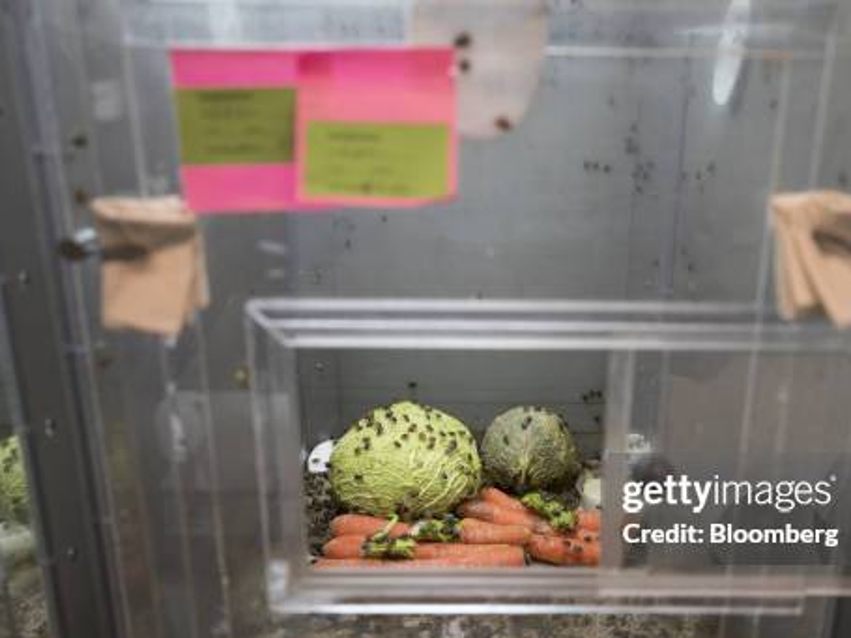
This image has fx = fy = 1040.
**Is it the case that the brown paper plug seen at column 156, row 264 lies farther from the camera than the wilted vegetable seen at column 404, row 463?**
nope

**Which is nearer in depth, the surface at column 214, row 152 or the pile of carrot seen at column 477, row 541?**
surface at column 214, row 152

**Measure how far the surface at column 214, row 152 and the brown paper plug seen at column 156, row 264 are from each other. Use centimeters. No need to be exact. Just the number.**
7

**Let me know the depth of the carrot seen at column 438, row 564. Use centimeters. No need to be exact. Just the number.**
81

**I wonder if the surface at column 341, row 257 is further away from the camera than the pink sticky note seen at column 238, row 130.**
yep

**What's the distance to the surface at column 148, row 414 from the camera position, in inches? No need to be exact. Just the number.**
23

